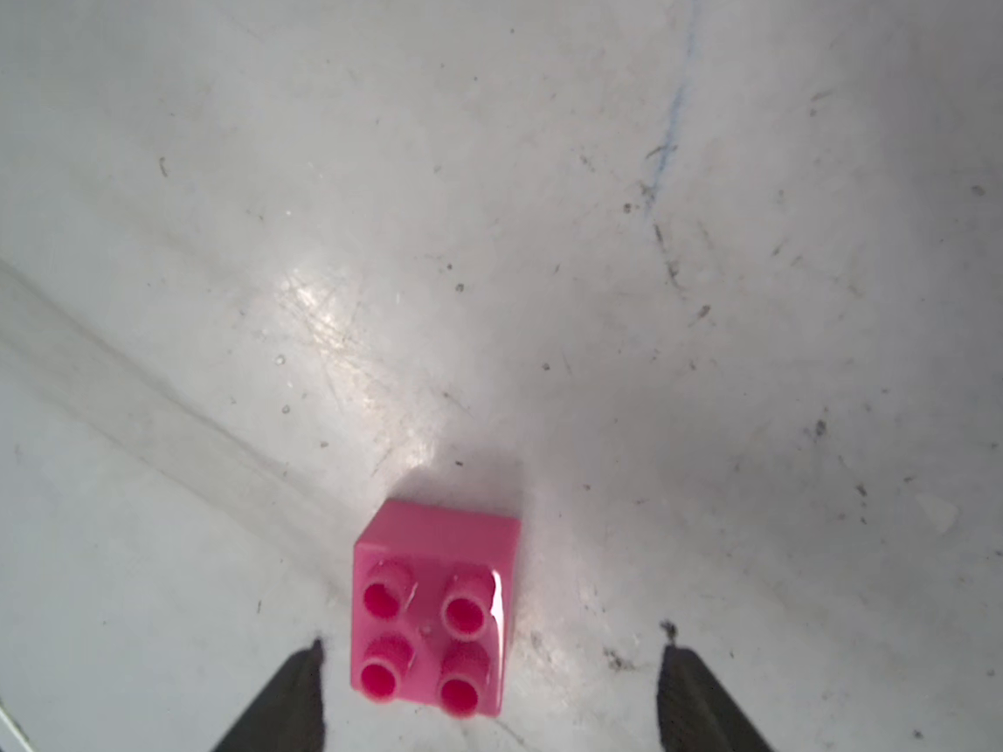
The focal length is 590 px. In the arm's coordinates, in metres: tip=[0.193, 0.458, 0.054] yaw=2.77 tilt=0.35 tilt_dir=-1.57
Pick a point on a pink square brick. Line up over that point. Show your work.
Pink square brick: at (432, 555)
Where the gripper would land: (518, 615)
Gap right in the picture ~ -0.016 m
Gap up in the picture ~ 0.011 m
Picture right, in the arm's axes = (cos(yaw), sin(yaw)) = (cos(2.77), sin(2.77)) = (-0.932, 0.363)
Picture up, in the arm's axes = (-sin(yaw), cos(yaw)) = (-0.363, -0.932)
Move = gap right * picture right + gap up * picture up = -0.016 * (-0.932, 0.363) + 0.011 * (-0.363, -0.932) = (0.011, -0.016) m
New position = tip + move = (0.193, 0.458) + (0.011, -0.016) = (0.204, 0.442) m
Length of the move = sqrt(0.011**2 + (-0.016)**2) = 0.019 m
Lined up already (within 0.02 m)? 0.019 < 0.02, so yes
